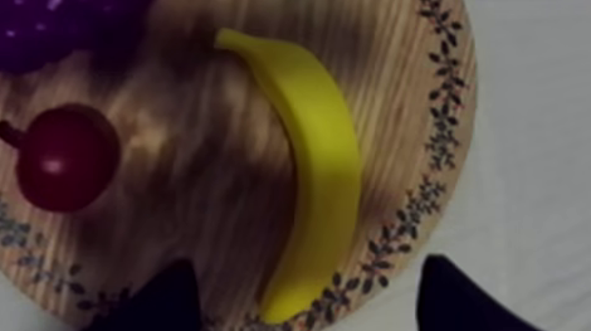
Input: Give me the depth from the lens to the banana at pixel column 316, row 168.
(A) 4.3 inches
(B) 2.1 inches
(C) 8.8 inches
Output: C
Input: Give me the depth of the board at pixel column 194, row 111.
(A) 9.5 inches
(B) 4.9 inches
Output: A
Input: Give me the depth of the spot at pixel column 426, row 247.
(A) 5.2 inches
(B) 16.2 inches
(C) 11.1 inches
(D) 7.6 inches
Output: C
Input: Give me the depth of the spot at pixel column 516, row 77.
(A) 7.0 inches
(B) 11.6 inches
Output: B
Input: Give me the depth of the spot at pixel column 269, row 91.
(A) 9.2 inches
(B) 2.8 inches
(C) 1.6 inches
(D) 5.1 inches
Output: A
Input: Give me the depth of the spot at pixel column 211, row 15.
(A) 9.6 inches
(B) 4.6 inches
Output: A
